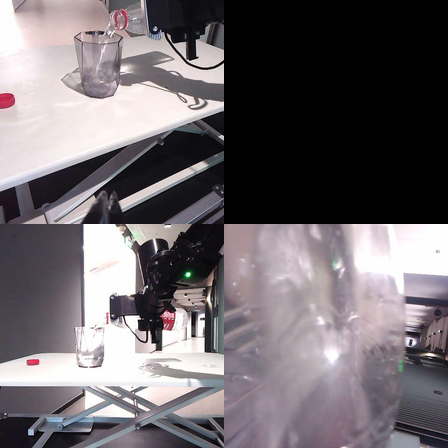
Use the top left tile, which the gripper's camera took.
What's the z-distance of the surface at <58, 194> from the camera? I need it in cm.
50.9 centimeters.
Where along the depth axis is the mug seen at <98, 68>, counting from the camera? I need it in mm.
374 millimeters.
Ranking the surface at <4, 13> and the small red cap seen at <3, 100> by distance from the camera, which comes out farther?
The surface at <4, 13>.
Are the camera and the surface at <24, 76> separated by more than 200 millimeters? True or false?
True.
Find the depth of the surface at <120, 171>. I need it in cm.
51.1 centimeters.
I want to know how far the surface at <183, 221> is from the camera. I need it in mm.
476 millimeters.
